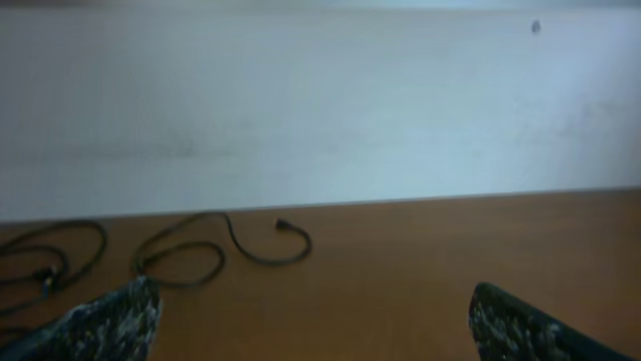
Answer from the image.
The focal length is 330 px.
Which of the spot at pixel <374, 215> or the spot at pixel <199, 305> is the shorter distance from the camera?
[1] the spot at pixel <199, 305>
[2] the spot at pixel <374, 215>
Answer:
1
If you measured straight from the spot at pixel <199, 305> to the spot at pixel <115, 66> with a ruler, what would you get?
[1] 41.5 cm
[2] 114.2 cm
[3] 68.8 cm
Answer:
1
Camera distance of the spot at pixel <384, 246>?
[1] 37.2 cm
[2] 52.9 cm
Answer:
2
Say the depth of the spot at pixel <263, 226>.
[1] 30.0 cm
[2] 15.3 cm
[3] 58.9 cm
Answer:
3
